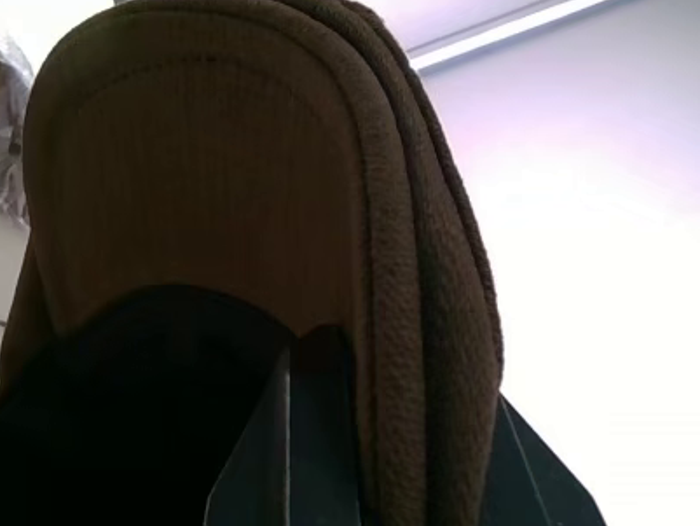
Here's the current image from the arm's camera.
Out of the spot at pixel (411, 378) and the spot at pixel (81, 124), the one further from the camera is the spot at pixel (81, 124).
The range from the camera to the spot at pixel (459, 249) is 6.9 centimetres.
The spot at pixel (35, 240) has a depth from the camera of 13.5 centimetres.
